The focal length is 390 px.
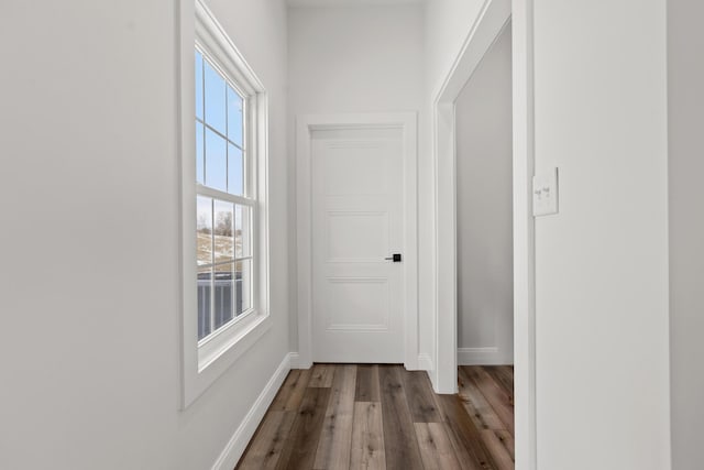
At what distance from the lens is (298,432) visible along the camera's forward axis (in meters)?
2.16

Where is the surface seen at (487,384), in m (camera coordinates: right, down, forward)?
(0.99, 1.09, 2.84)

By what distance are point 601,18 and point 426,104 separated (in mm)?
2366

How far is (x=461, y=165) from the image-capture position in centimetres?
323

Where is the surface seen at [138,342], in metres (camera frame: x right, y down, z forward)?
(-0.61, 0.31, 1.11)

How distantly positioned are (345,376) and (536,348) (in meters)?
2.10

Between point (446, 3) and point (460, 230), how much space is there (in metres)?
1.66

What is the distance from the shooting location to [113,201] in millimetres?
1008

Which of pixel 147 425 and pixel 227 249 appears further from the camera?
pixel 227 249

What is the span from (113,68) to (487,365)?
3.19m

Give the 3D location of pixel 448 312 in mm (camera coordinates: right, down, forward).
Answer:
(664, 531, 2695)

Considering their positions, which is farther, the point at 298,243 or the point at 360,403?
the point at 298,243

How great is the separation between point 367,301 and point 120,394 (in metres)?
2.40

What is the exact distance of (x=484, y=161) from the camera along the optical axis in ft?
10.5

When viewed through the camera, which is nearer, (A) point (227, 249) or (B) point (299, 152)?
(A) point (227, 249)

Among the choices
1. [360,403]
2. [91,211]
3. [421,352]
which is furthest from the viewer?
[421,352]

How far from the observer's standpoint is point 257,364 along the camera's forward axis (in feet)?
7.61

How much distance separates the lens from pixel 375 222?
3279mm

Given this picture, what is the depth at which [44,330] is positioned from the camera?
2.61 feet

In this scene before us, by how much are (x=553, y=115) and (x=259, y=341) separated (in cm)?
197

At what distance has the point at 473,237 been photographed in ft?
10.6

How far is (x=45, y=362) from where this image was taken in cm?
80

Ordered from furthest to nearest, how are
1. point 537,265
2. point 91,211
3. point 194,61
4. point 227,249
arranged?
1. point 227,249
2. point 194,61
3. point 537,265
4. point 91,211
